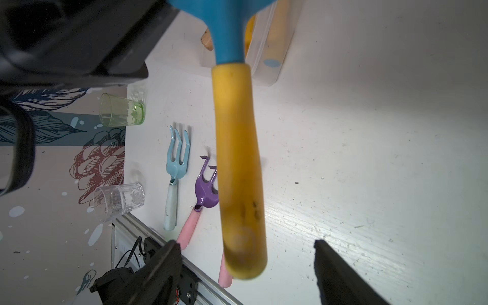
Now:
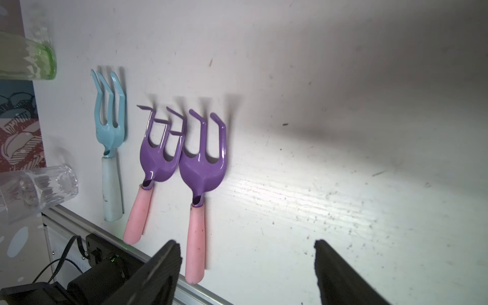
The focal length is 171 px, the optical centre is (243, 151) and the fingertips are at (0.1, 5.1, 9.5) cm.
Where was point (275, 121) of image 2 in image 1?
[290, 179]
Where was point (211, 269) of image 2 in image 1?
[236, 279]
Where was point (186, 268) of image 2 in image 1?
[220, 274]
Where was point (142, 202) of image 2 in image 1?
[193, 220]
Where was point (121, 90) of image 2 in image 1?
[188, 141]
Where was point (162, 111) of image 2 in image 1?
[213, 159]
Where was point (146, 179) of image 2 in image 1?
[197, 204]
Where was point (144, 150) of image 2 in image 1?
[198, 183]
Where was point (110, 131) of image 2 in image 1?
[176, 166]
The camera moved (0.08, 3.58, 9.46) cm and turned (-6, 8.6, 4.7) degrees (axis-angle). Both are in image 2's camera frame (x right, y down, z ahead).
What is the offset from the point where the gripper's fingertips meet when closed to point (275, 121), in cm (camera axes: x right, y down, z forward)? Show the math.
In image 1: (290, 179)
Lens distortion: small, but non-square pixels can throw off triangulation
Depth ≈ 17.0 cm
Right of the camera ≈ 3.2 cm
Down from the camera ≈ -2.8 cm
From the fingertips = (right, down, depth) - fingertips = (3.2, -2.8, 17.0) - (0.1, 5.1, 9.5) = (3.1, -7.9, 7.5) cm
Between the fingers? no
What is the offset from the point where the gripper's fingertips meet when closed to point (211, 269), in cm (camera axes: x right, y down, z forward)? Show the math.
In image 1: (236, 279)
Lens distortion: small, but non-square pixels can throw off triangulation
Depth ≈ 23.6 cm
Right of the camera ≈ -4.4 cm
Down from the camera ≈ 15.2 cm
From the fingertips = (right, down, depth) - fingertips = (-4.4, 15.2, 23.6) - (0.1, 5.1, 9.5) = (-4.5, 10.1, 14.1) cm
Between the fingers? no
